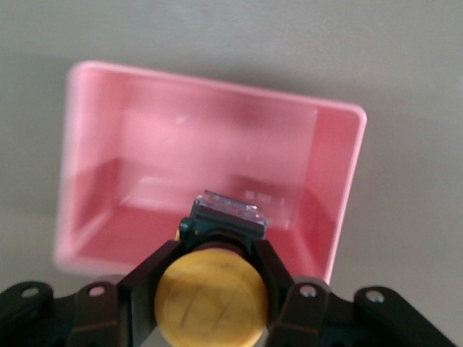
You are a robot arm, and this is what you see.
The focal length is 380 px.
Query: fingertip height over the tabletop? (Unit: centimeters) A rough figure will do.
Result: 10 cm
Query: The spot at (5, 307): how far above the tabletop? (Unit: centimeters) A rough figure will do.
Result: 16 cm
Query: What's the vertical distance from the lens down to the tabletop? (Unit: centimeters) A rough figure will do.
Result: 25 cm
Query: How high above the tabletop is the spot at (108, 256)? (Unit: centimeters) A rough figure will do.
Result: 6 cm
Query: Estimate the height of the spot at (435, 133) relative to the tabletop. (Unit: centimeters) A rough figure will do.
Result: 0 cm
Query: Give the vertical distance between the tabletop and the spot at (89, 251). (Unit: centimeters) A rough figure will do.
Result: 6 cm
